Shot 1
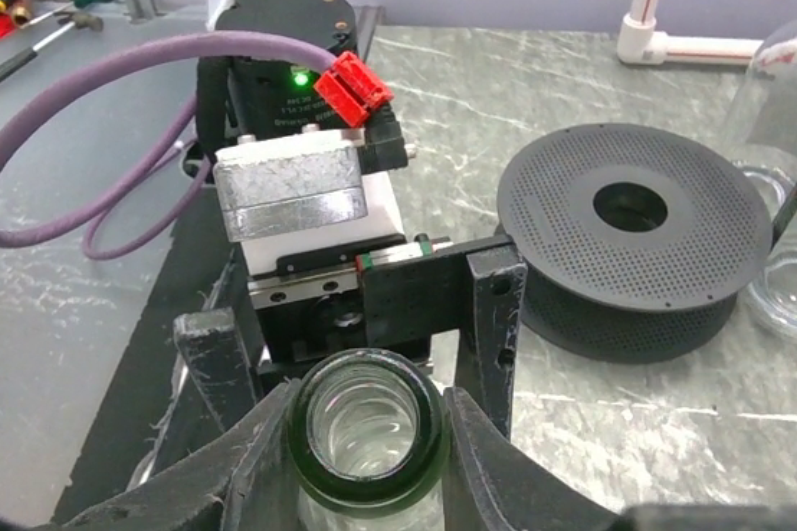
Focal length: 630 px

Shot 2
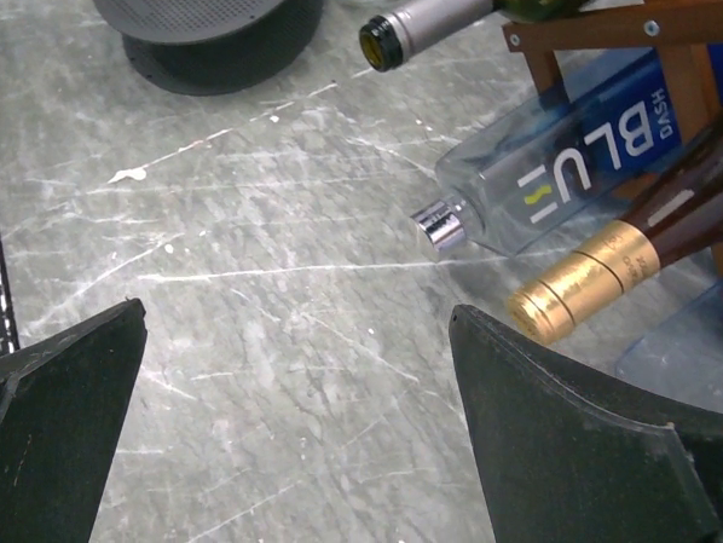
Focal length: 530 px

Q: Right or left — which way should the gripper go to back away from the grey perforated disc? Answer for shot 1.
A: left
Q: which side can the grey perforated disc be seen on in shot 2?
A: left
